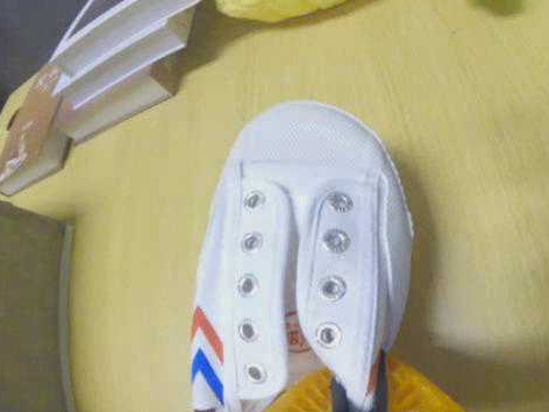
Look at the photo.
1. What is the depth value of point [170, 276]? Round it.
Somewhere near 30 cm.
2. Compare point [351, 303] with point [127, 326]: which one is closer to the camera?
Should be point [351, 303].
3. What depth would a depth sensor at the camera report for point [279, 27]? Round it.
About 35 cm.
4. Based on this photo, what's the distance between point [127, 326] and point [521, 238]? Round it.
Around 31 cm, point to point.
